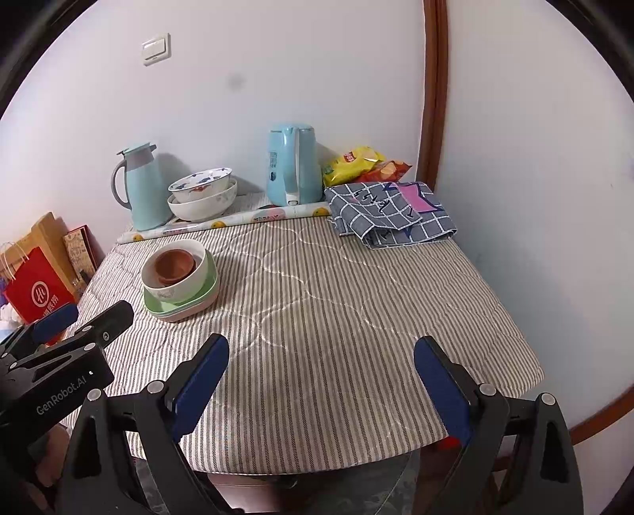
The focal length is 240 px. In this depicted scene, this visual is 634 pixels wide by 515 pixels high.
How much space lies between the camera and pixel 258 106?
0.550 meters

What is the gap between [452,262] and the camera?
0.455m

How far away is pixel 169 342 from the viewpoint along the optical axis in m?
0.311

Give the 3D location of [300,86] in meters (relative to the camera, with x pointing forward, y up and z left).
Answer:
(0.533, 0.504, 0.059)

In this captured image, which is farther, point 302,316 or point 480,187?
point 480,187

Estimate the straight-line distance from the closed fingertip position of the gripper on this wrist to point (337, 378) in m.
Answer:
0.184

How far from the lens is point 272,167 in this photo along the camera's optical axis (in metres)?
0.553

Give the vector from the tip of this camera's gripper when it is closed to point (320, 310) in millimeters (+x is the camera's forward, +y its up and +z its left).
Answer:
(238, -26, 3)

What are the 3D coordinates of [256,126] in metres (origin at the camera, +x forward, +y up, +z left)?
(0.584, 0.404, 0.185)

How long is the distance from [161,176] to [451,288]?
0.761 metres

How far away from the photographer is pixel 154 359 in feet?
0.937

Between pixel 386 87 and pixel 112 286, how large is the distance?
897 millimetres

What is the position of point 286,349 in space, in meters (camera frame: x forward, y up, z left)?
(0.314, -0.107, 0.047)

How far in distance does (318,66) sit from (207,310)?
664 mm

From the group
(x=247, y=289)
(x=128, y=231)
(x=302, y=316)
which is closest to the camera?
(x=302, y=316)

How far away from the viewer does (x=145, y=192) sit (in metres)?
0.502

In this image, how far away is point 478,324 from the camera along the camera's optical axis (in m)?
0.333

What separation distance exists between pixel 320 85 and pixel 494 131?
47.3 cm

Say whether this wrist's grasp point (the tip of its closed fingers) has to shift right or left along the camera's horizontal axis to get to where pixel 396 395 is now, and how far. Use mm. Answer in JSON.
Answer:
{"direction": "right", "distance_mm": 91}

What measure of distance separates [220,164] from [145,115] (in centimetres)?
31.1

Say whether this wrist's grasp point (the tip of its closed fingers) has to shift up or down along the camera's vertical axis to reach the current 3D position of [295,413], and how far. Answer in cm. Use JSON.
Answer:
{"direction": "down", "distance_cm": 13.1}

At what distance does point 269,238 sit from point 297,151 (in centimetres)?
20.1

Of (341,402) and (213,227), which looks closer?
(341,402)

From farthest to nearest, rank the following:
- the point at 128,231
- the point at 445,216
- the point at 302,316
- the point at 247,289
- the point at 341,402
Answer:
the point at 128,231
the point at 445,216
the point at 247,289
the point at 302,316
the point at 341,402

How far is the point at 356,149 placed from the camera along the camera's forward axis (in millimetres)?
629

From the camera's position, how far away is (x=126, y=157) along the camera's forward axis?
1.416 feet

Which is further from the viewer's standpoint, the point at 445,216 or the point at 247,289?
the point at 445,216
